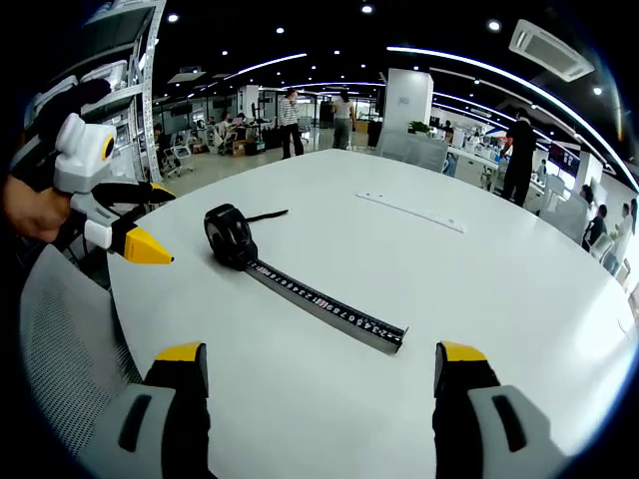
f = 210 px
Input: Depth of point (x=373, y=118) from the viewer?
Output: 5.045m
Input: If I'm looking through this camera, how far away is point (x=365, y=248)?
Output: 0.352m
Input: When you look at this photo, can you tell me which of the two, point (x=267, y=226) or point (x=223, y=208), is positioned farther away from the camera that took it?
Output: point (x=267, y=226)
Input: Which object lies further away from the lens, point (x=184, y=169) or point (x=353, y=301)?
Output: point (x=184, y=169)
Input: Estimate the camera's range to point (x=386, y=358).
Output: 0.195m
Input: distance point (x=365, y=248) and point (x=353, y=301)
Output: 0.117m
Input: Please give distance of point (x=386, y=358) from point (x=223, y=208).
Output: 0.286m
